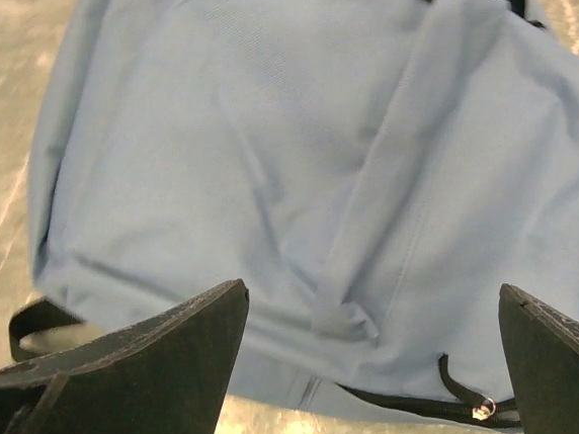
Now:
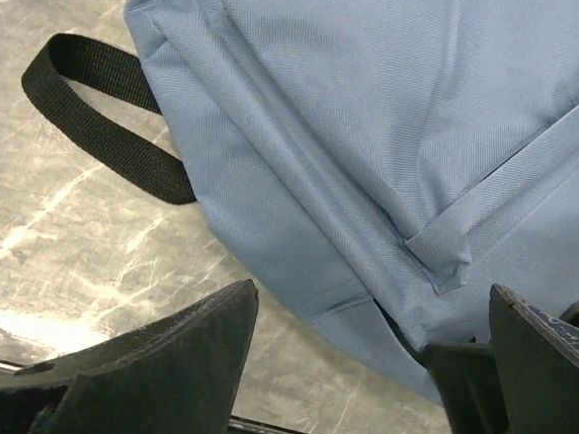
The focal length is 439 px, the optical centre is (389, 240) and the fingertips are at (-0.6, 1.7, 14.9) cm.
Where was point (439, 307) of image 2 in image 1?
[381, 354]
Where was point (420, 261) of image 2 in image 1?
[333, 335]
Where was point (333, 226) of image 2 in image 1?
[255, 345]
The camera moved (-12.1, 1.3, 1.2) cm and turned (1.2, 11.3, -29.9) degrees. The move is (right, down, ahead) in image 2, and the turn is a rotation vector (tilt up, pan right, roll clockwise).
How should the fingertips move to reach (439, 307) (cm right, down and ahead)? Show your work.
Same point in image 1: (381, 354)
Lens distortion: small
Corrected for the turn = (381, 354) rotated by (-1.2, -11.3, 29.9) degrees = (235, 325)
Shift in x = 235 - 439 = -204 px
Pixels from centre = 235 - 389 = -154 px
Depth = (focal length · move right - pixels from centre · move ahead) / shift = (439 · (-12.1) - (-154) · 1.2) / (-204) = (-5311.9 - (-184.8)) / (-204) = -5127.1 / (-204) = 25.1 cm
Right of the camera = (x - centre x) · depth / focal length = (439 - 389) · 25.1 / 439 = 2.9 cm
Down from the camera = (y - centre y) · depth / focal length = (307 - 240) · 25.1 / 439 = 3.8 cm
From the fingertips = (right, down, depth) - fingertips = (2.9, 3.8, 25.1) - (-0.6, 1.7, 14.9) = (3.5, 2.1, 10.2) cm
Between the fingers? no
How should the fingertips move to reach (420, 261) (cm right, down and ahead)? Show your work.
Same point in image 1: (333, 335)
Lens distortion: small
Corrected for the turn = (333, 335) rotated by (-1.2, -11.3, 29.9) degrees = (199, 284)
Shift in x = 199 - 420 = -221 px
Pixels from centre = 199 - 389 = -190 px
Depth = (focal length · move right - pixels from centre · move ahead) / shift = (439 · (-12.1) - (-190) · 1.2) / (-221) = (-5311.9 - (-228)) / (-221) = -5083.9 / (-221) = 23.0 cm
Right of the camera = (x - centre x) · depth / focal length = (420 - 389) · 23.0 / 439 = 1.6 cm
Down from the camera = (y - centre y) · depth / focal length = (261 - 240) · 23.0 / 439 = 1.1 cm
From the fingertips = (right, down, depth) - fingertips = (1.6, 1.1, 23.0) - (-0.6, 1.7, 14.9) = (2.2, -0.6, 8.1) cm
Between the fingers? no
